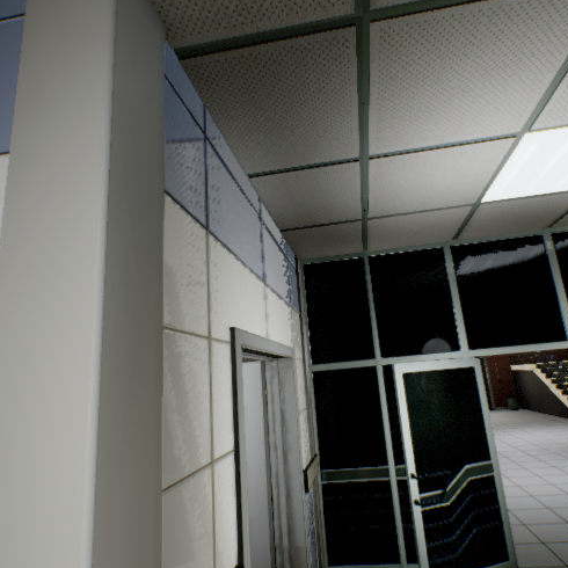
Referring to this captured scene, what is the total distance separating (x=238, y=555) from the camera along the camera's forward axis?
63.4 inches

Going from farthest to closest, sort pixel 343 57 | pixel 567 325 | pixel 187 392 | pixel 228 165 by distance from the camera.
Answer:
pixel 567 325 > pixel 228 165 > pixel 343 57 > pixel 187 392

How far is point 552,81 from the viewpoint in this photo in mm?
1857

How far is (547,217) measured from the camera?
3570 mm

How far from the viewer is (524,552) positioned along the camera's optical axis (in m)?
3.54

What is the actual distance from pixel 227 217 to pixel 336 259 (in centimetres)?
244

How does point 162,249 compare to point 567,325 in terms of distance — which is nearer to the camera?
point 162,249

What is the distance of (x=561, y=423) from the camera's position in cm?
1024

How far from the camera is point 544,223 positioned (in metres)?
3.72

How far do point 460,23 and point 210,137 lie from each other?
1244 mm

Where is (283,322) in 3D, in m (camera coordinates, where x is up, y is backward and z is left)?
(-0.33, -3.19, -0.01)

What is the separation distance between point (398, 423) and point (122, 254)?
3.54m

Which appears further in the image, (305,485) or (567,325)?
(567,325)

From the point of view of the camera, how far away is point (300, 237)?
3720 mm

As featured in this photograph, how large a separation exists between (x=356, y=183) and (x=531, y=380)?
14.7m

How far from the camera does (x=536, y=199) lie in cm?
317

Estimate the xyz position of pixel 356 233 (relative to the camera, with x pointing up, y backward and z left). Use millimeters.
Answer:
(511, -3710, -745)

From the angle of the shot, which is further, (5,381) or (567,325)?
(567,325)

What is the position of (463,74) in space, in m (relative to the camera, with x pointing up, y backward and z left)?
(1.03, -1.78, -0.89)

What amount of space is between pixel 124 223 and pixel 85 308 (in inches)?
10.8

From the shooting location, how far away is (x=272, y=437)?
10.2 ft

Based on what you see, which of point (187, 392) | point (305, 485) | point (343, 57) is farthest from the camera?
point (305, 485)

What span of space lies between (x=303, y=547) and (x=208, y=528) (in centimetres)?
191
